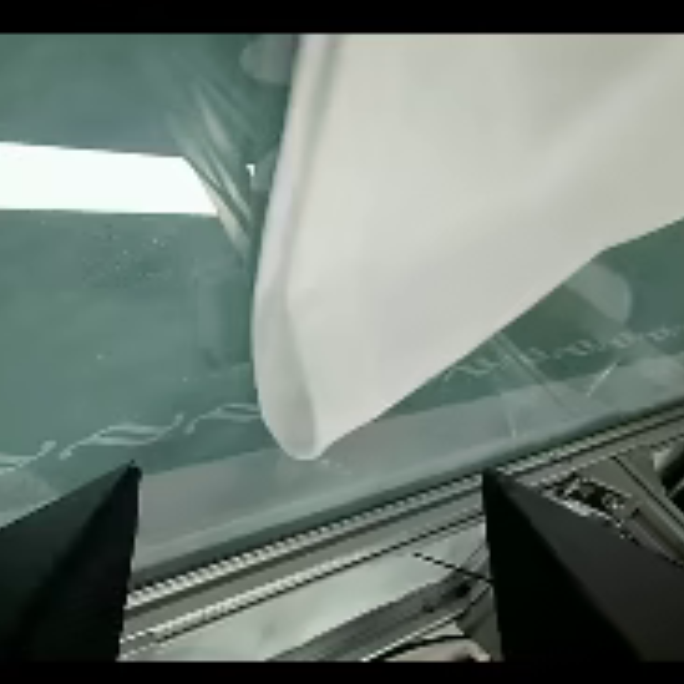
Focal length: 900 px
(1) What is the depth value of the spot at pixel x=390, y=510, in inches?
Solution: 15.1 in
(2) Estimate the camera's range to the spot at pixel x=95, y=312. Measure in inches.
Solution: 7.6 in
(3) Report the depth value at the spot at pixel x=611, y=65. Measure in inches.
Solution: 9.4 in
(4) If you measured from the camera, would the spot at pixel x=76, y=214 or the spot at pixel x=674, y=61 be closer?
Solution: the spot at pixel x=76, y=214
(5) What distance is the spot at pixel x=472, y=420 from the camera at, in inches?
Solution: 14.4 in
